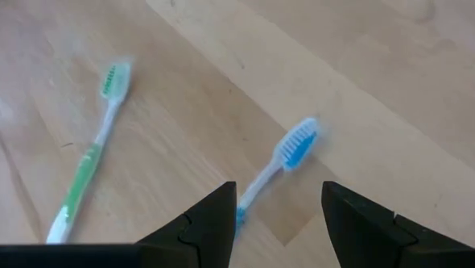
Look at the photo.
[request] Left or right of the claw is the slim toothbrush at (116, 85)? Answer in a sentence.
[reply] Aligning the TCP with the slim toothbrush at (116, 85) requires a shift to the left.
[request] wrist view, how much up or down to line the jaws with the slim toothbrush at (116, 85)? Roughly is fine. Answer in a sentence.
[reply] The up/down move of the end effector in its own frame that lines it up with the slim toothbrush at (116, 85) is 0.03 metres up.
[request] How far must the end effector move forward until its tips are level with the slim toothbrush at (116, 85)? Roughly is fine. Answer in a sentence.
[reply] The remaining forward travel before the fingers are even with the slim toothbrush at (116, 85) is 0.10 metres.
